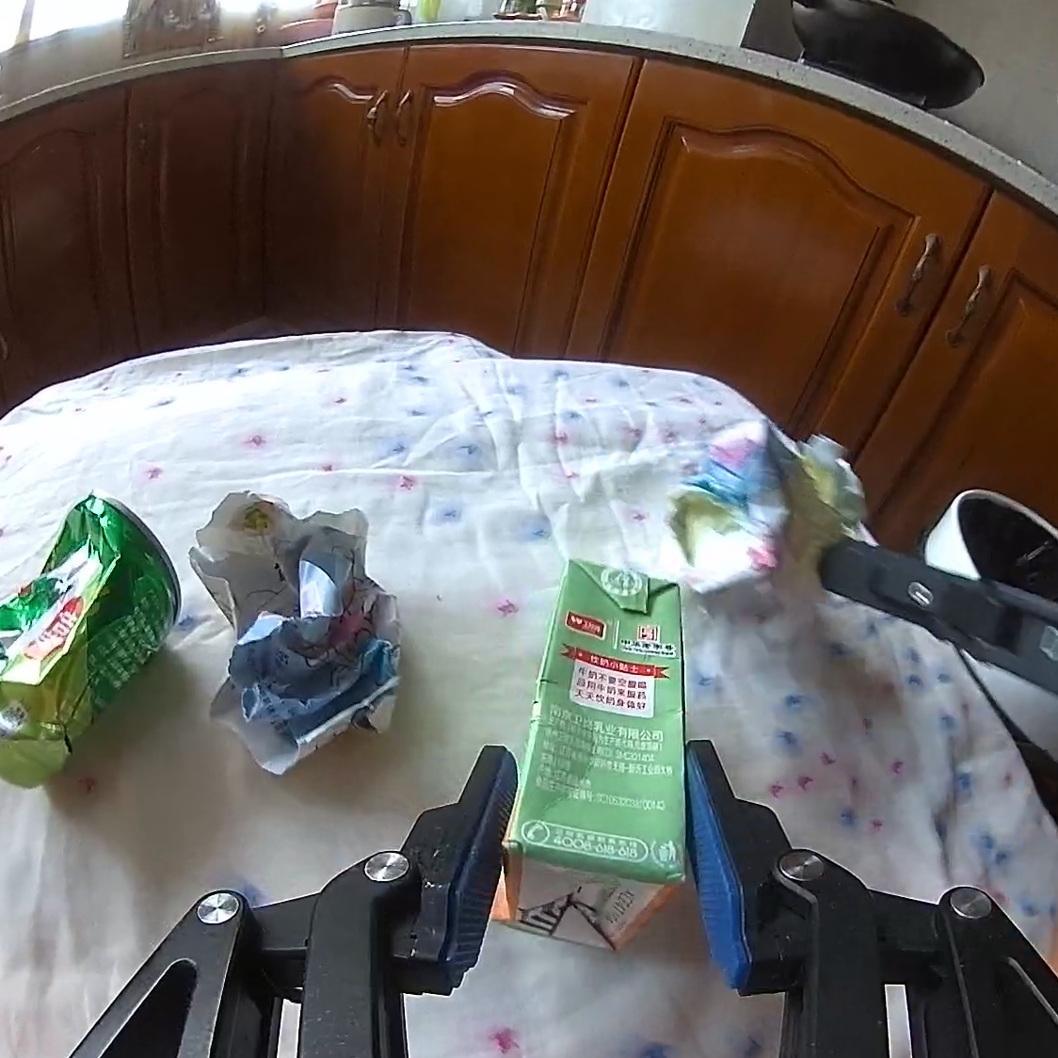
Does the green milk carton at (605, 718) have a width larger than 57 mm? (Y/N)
N
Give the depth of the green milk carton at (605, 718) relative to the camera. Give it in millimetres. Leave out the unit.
116
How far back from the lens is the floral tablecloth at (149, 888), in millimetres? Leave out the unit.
107
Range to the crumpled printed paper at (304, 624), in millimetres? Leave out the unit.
131
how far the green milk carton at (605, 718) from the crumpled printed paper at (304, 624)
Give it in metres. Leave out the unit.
0.077
